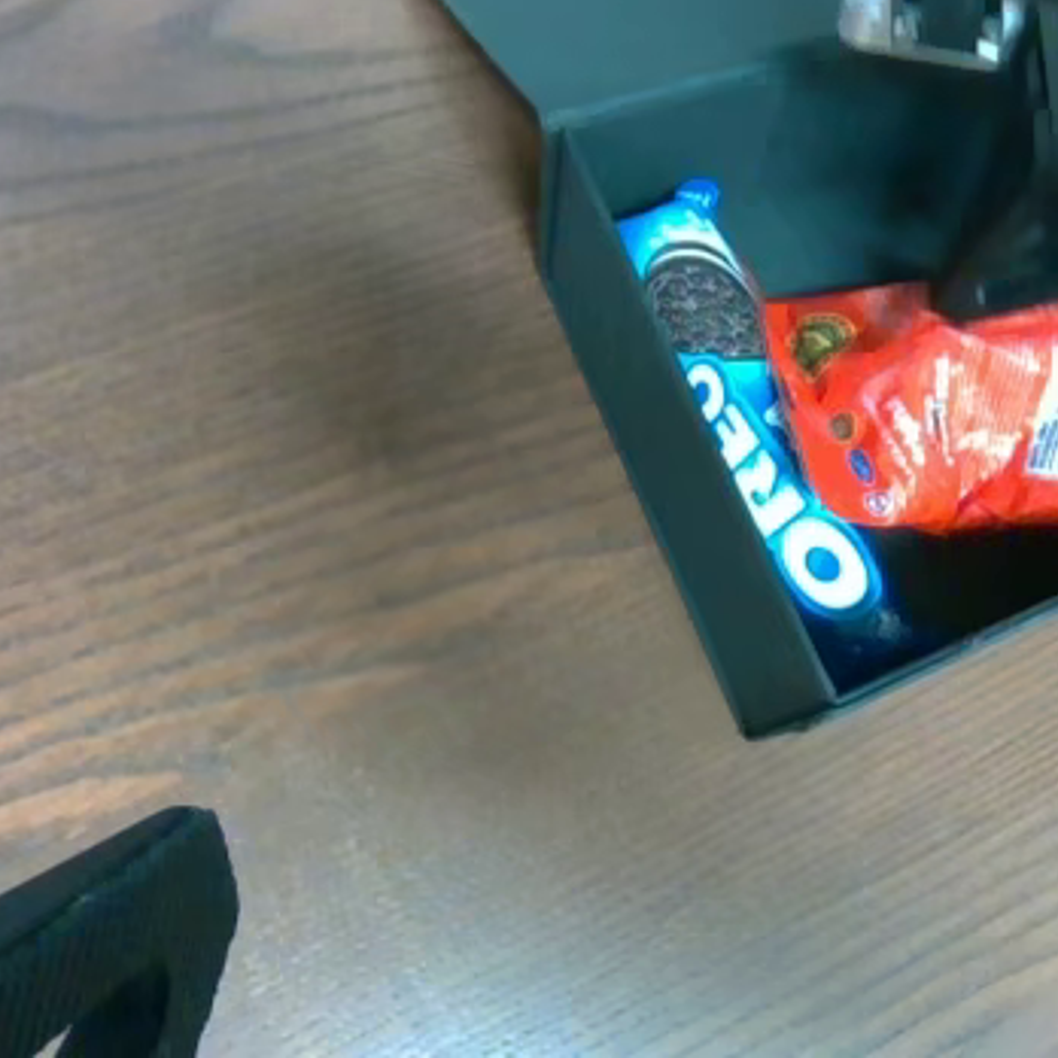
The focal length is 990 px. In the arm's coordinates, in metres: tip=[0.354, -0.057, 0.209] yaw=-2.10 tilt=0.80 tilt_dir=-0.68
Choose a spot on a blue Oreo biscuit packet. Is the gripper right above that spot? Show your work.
Blue Oreo biscuit packet: pixel (706, 302)
Going straight down, the gripper lands at: (557, 854)
Error right in the picture ≈ 0.036 m
Error up in the picture ≈ 0.166 m
Picture right, in the arm's axes = (cos(yaw), sin(yaw)) = (cos(-2.10), sin(-2.10)) = (-0.505, -0.863)
Picture up, in the arm's axes = (-sin(yaw), cos(yaw)) = (0.863, -0.505)
Move = error right × picture right + error up × picture up = 0.036 × (-0.505, -0.863) + 0.166 × (0.863, -0.505) = (0.125, -0.115) m
Target = tip + move = (0.354, -0.057) + (0.125, -0.115) = (0.479, -0.172) m
Length of the move = √(0.125² + (-0.115)²) = 0.170 m
Lined up (within 0.02 m)? 0.170 ≥ 0.02, so no
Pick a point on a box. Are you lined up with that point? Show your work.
Box: pixel (685, 74)
Going straight down, the gripper lands at: (557, 854)
Error right in the picture ≈ 0.024 m
Error up in the picture ≈ 0.228 m
Picture right, in the arm's axes = (cos(yaw), sin(yaw)) = (cos(-2.10), sin(-2.10)) = (-0.505, -0.863)
Picture up, in the arm's axes = (-sin(yaw), cos(yaw)) = (0.863, -0.505)
Move = error right × picture right + error up × picture up = 0.024 × (-0.505, -0.863) + 0.228 × (0.863, -0.505) = (0.185, -0.136) m
Target = tip + move = (0.354, -0.057) + (0.185, -0.136) = (0.539, -0.193) m
Length of the move = √(0.185² + (-0.136)²) = 0.230 m
Lined up (within 0.02 m)? 0.230 ≥ 0.02, so no
